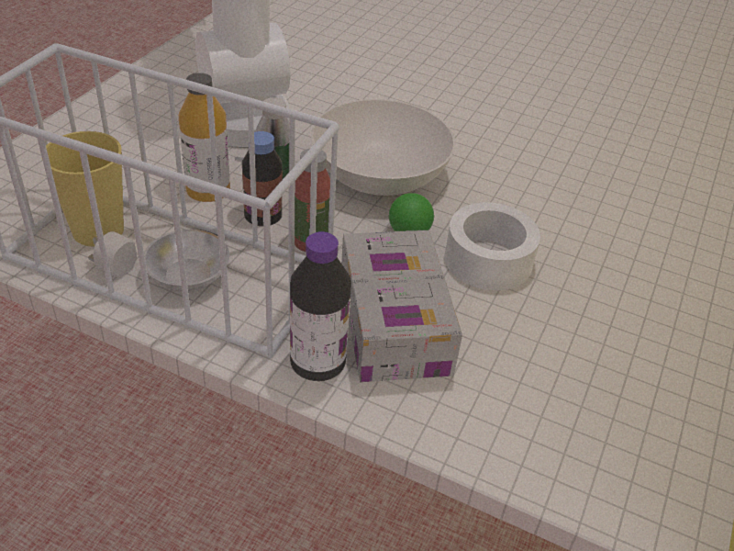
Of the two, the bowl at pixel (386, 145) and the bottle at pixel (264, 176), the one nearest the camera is the bottle.
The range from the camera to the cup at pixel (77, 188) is 890 mm.
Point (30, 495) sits 1623 mm from the camera.
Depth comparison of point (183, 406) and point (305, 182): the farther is point (183, 406).
